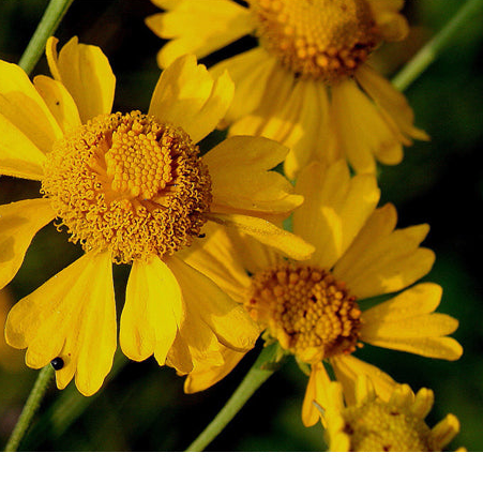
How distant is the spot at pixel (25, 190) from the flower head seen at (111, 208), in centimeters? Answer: 6.2 centimeters
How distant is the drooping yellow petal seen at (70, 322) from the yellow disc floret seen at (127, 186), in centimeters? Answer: 1.5 centimeters
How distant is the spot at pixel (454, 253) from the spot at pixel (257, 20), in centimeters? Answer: 6.0 centimeters
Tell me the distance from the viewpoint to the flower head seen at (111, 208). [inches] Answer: 5.0 inches
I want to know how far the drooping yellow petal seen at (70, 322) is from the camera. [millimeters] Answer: 128 millimeters
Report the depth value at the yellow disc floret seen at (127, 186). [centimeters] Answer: 12.7 centimeters
